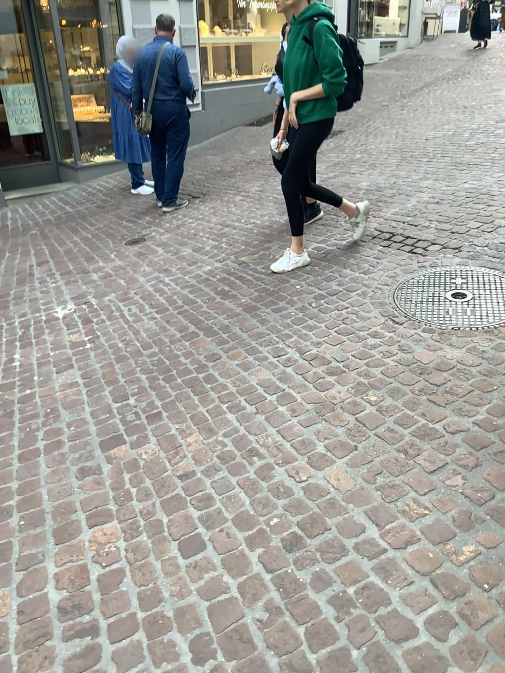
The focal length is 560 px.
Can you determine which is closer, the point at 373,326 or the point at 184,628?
the point at 184,628

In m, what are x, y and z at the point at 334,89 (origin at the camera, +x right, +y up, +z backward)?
(0.49, 1.41, -3.29)

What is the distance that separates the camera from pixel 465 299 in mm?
3090

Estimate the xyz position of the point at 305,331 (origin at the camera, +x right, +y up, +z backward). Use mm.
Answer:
(285, -11, -2979)

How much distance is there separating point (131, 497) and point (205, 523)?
1.05 ft

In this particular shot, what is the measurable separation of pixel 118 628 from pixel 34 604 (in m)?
0.29

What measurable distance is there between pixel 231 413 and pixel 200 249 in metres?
2.13

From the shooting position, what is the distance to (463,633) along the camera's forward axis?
1.46 m

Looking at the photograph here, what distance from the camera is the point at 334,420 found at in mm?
2287

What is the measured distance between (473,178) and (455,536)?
382 centimetres

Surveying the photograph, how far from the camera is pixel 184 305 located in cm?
344

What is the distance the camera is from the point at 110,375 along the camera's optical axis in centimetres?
281

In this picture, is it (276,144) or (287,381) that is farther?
(276,144)

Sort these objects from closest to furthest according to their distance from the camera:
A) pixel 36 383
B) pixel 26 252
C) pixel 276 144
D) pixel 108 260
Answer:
pixel 36 383 → pixel 276 144 → pixel 108 260 → pixel 26 252

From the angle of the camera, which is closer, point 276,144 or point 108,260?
point 276,144

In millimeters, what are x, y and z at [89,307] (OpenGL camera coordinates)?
(-1047, 139, -3623)

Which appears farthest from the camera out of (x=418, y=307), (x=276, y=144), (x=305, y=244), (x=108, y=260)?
(x=108, y=260)

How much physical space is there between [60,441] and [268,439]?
89 cm

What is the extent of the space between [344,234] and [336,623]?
3033mm

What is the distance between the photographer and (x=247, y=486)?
2014 millimetres

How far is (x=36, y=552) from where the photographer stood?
185cm

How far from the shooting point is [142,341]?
121 inches

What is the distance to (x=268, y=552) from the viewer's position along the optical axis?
1745 mm
